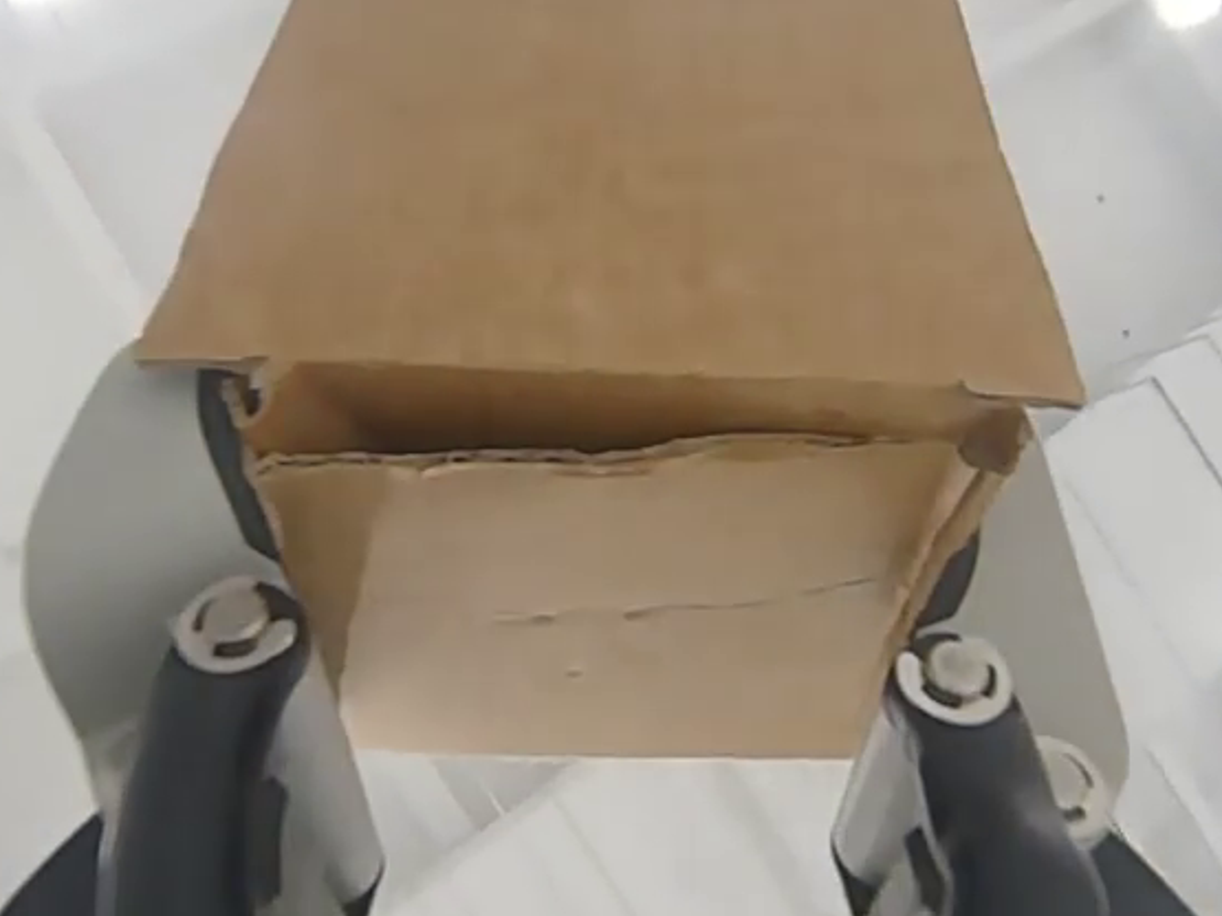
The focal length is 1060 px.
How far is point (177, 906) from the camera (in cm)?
7.0
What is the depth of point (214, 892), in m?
0.072
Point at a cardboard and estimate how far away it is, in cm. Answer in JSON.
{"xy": [622, 276], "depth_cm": 10.2}
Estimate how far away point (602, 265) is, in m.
0.103
